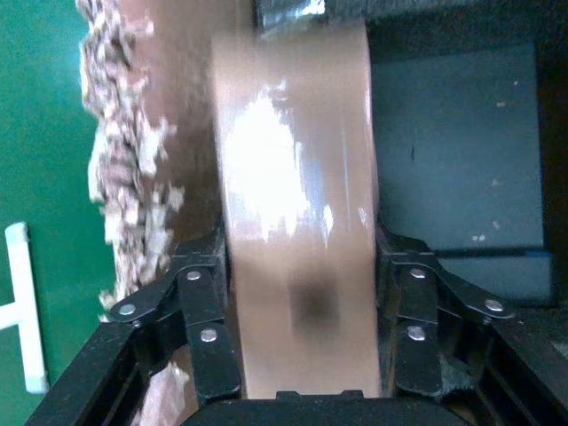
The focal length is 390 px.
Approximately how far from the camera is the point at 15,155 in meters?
0.314

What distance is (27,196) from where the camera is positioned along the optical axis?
314 mm

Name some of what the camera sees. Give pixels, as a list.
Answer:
- taped box (300, 177)

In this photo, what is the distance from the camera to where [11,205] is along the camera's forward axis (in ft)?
1.035

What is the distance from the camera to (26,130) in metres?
0.312

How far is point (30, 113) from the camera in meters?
0.311

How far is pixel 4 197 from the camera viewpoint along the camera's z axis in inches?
12.45

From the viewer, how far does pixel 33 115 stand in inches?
12.24

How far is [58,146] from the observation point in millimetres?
310
